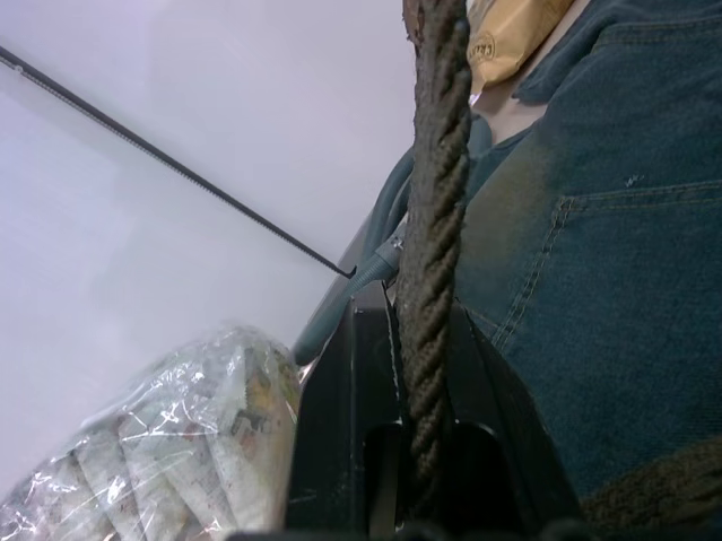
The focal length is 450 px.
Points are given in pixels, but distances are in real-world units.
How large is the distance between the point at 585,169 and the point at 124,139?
701mm

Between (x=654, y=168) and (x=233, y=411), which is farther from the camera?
(x=233, y=411)

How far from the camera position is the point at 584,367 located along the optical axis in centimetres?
17.1

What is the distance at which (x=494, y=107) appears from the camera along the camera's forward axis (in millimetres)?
459

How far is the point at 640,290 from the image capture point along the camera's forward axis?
0.548 ft

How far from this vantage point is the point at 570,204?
9.30 inches

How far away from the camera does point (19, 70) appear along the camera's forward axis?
585 mm

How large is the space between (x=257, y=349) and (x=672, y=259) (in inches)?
11.64

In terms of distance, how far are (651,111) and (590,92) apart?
52 millimetres

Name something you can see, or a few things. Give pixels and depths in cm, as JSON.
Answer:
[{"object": "dark brown braided belt", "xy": [435, 241], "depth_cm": 6.3}]

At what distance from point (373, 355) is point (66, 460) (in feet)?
1.066

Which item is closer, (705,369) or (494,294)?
(705,369)

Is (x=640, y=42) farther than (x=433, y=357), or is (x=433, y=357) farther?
(x=640, y=42)

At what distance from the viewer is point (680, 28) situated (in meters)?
0.226

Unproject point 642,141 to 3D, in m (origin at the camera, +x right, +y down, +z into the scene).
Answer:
(0.135, -0.062, 0.212)

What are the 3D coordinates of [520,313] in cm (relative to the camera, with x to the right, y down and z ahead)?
(8.0, 2.1, 22.6)

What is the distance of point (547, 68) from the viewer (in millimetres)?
358

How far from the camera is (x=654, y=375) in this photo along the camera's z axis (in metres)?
0.145
